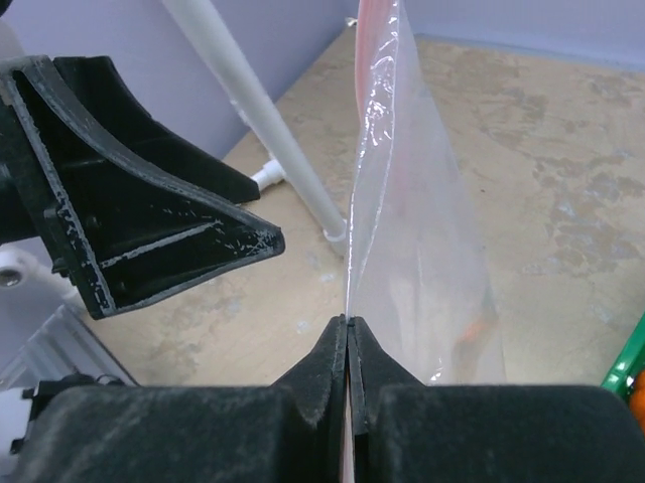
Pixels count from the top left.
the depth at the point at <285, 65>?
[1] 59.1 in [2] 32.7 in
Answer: [2]
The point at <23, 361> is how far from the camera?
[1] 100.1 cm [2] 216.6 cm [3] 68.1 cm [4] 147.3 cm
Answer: [3]
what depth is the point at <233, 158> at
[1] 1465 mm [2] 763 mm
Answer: [2]
